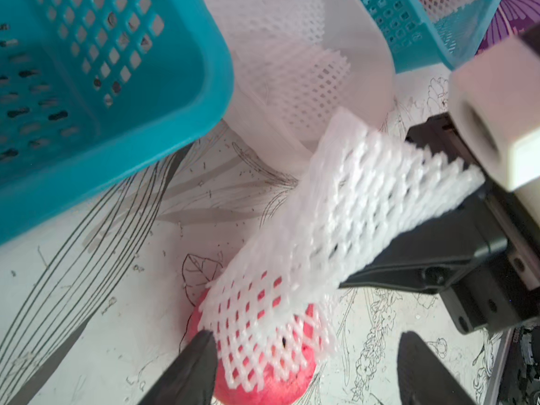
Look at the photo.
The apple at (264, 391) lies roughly 8cm from the fingertips.
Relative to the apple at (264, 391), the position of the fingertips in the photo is higher.
